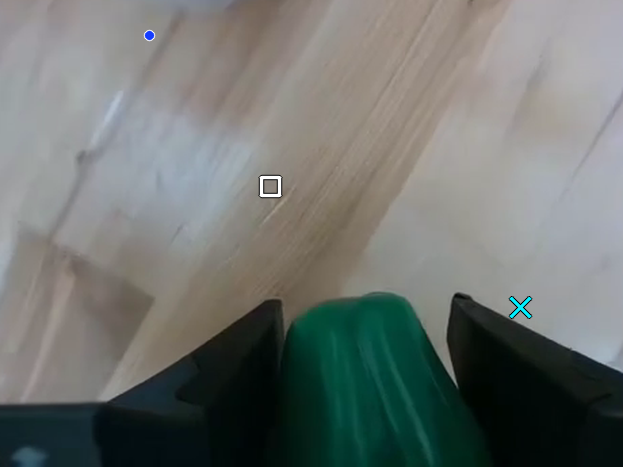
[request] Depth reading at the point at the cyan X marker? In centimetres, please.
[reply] 12.9 cm.
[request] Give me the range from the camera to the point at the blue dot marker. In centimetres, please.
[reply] 11.8 cm.
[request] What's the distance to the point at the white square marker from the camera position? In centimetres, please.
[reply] 12.2 cm.
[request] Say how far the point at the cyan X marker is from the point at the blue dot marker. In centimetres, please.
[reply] 13.0 cm.
